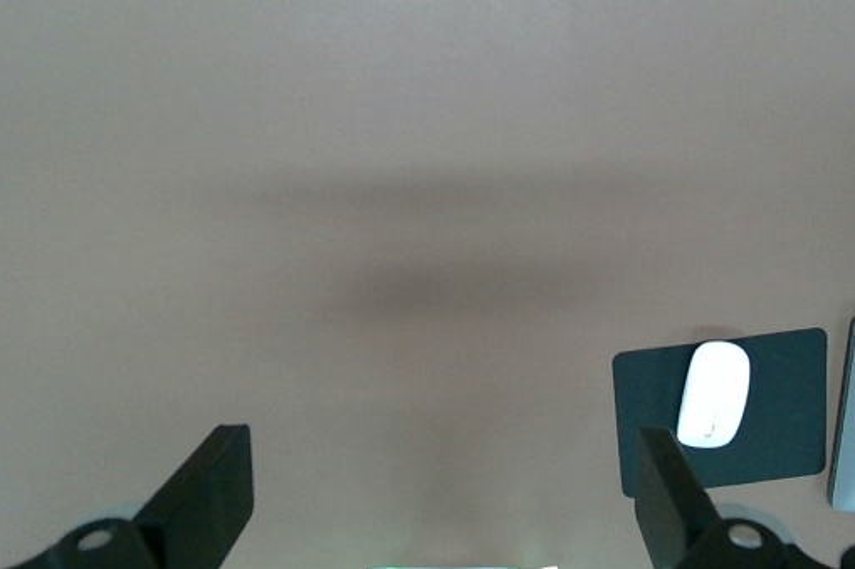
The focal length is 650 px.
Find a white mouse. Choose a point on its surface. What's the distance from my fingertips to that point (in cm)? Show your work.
Where the fingertips would meet: pixel (444, 441), depth ≈ 16.4 cm
White mouse: pixel (718, 380), depth ≈ 60.9 cm
Forward = object depth - fingertip depth = 60.9 - 16.4 = 44.5 cm
Right of the fingertips ≈ 22.9 cm
Down from the fingertips ≈ 11.2 cm
Straight-line distance = sqrt(forward^2 + right^2 + down^2) = sqrt(44.5^2 + 22.9^2 + 11.2^2) = 51.3 cm
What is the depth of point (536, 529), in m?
0.663
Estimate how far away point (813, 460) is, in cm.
64.9
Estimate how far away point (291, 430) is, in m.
0.628
